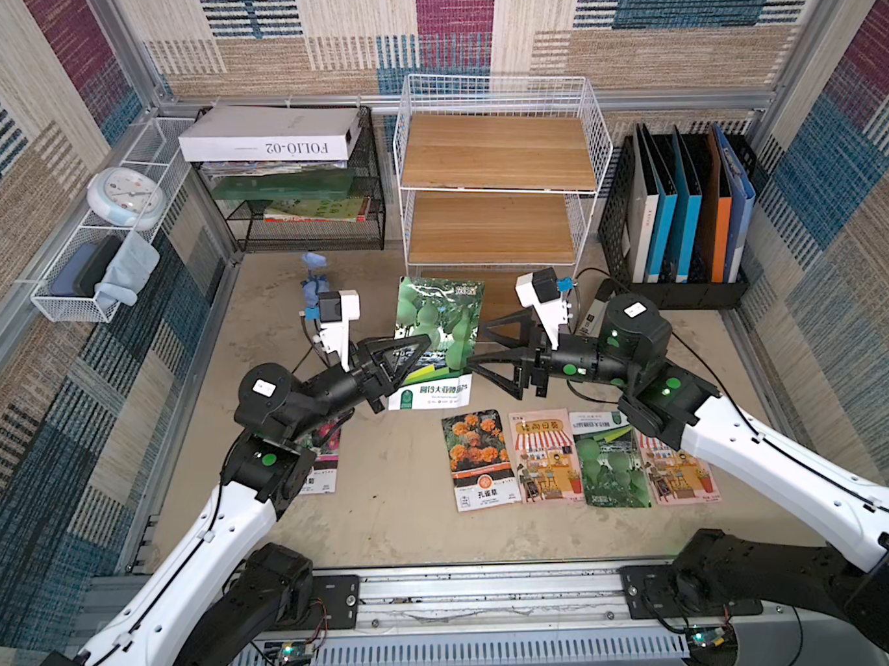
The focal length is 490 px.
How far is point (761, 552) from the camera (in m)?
0.59
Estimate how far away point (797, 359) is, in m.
0.95
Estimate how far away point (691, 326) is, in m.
1.07
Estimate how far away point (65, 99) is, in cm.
74.1
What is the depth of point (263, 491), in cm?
52.3
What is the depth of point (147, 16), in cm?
83.6
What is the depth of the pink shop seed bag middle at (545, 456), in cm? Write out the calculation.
Edges: (514, 460), (576, 453)
Physical size ≈ 11.5 cm
Size in pixels = √((576 - 514)² + (460 - 453)²) = 62 px
Depth = focal length · physical size / size in pixels = 490 · 11.5 / 62 = 90.9 cm
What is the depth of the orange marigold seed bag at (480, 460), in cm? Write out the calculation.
Edges: (449, 467), (512, 454)
Physical size ≈ 11.5 cm
Size in pixels = √((512 - 449)² + (467 - 454)²) = 64 px
Depth = focal length · physical size / size in pixels = 490 · 11.5 / 64 = 88.0 cm
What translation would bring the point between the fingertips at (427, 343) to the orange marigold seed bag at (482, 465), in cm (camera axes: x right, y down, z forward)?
8.6, 24.5, 24.6
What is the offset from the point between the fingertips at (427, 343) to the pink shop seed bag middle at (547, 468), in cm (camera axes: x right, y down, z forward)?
20.3, 25.0, 24.4
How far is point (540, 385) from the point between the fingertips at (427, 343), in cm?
15.1
